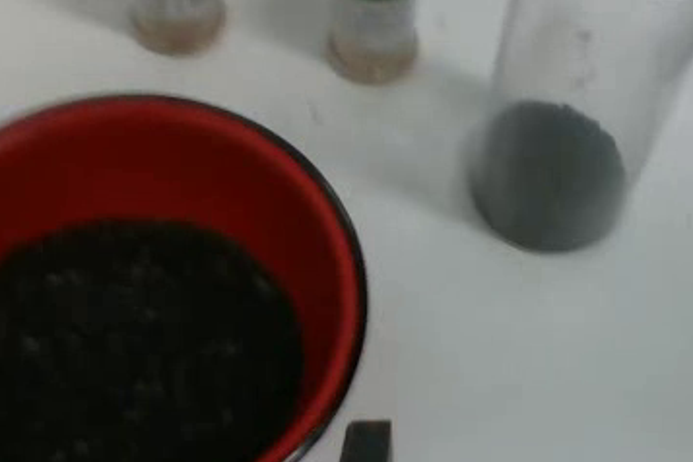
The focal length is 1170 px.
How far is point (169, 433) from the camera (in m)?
0.38
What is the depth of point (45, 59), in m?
0.48
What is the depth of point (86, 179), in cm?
42.0
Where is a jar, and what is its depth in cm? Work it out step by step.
Location: (596, 49)
Endpoints: (505, 21), (689, 63)
Size in the image = √((689 - 505)² + (63 - 21)²) = 189 px
Physical size ≈ 5.8 cm
Depth = focal length · physical size / size in the image = 1170 · 5.8 / 189 = 35.9 cm
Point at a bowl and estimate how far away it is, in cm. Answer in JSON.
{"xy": [111, 311], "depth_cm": 39.3}
